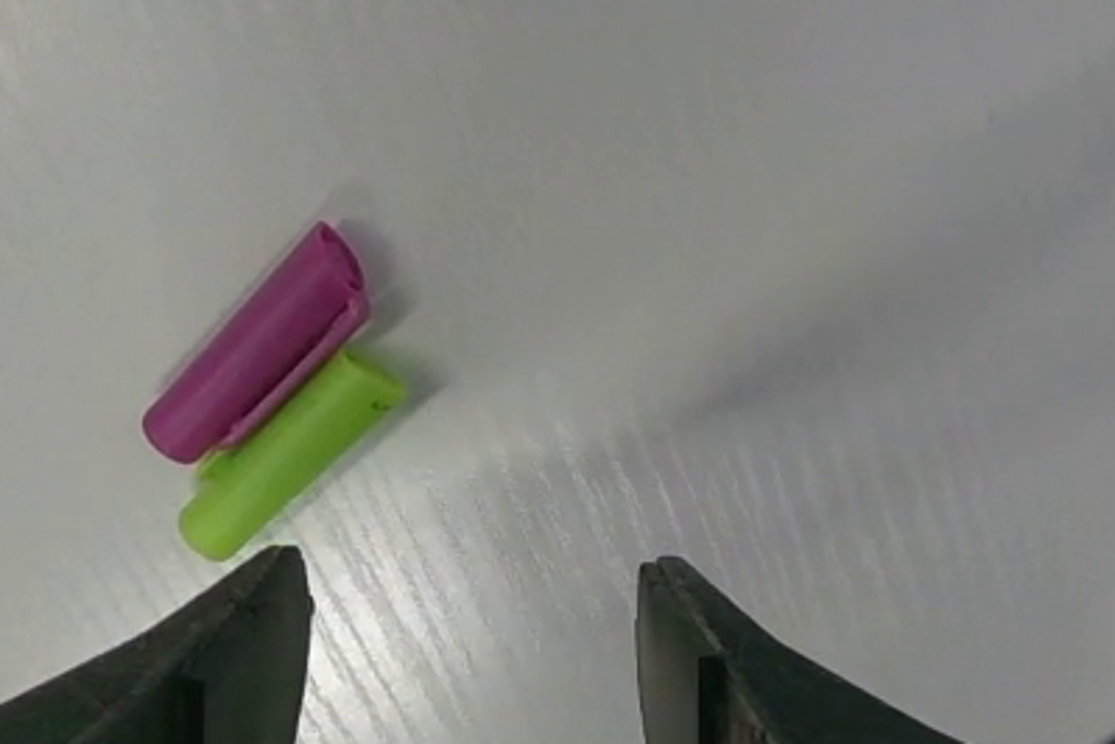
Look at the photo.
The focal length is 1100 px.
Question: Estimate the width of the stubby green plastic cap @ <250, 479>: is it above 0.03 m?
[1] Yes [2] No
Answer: [2] No

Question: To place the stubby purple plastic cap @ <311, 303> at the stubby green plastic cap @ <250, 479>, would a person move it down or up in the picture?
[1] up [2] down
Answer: [2] down

